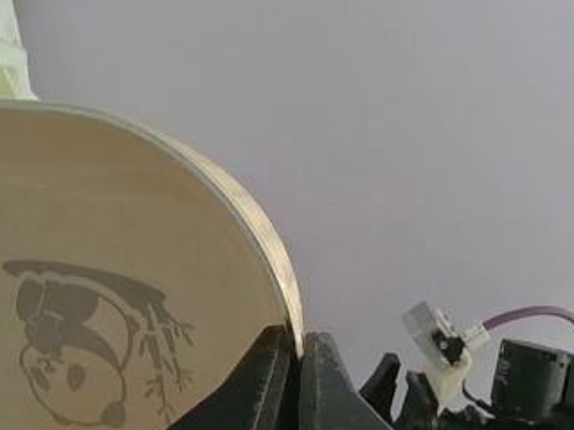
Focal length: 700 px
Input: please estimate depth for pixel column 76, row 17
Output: 72.7 cm
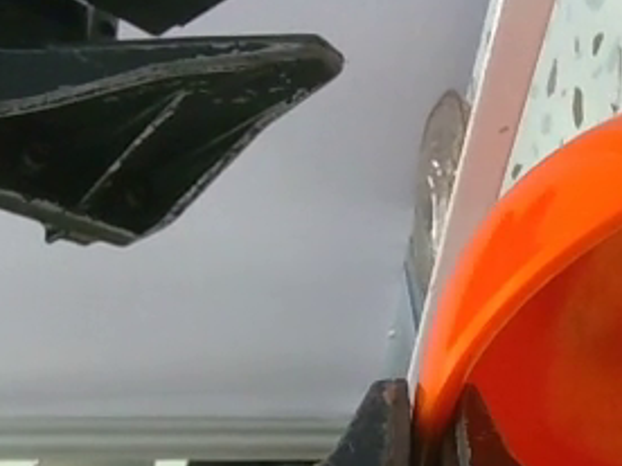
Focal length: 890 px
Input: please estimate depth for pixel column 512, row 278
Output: 11.2 cm
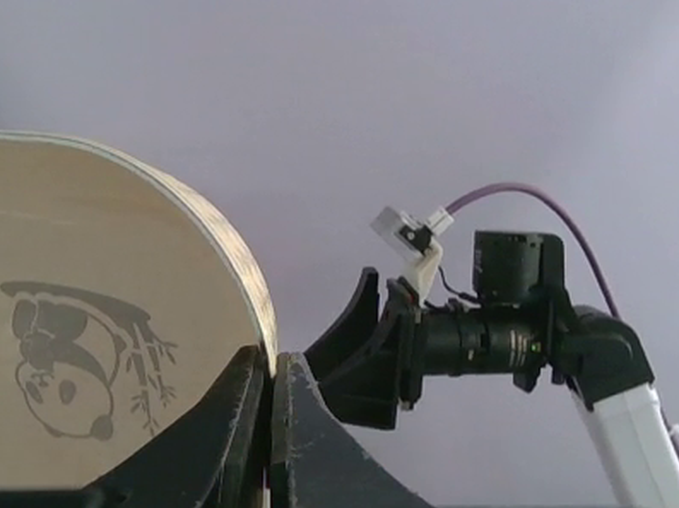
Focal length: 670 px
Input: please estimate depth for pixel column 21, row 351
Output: 18.6 cm
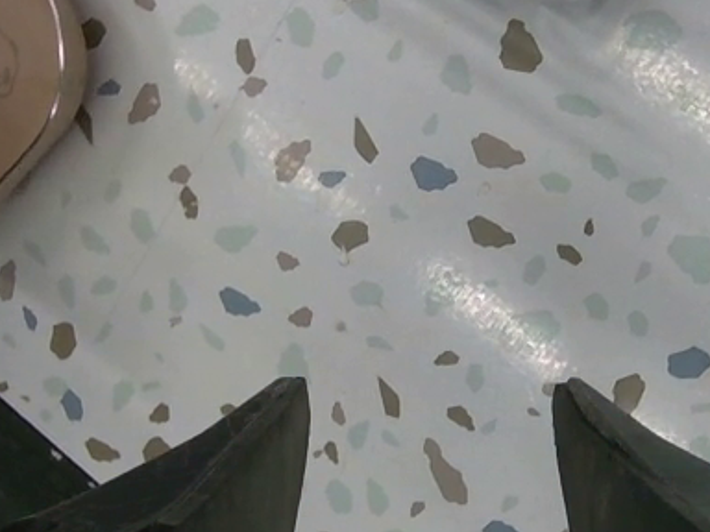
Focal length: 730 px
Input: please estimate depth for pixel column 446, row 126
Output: 28.2 cm
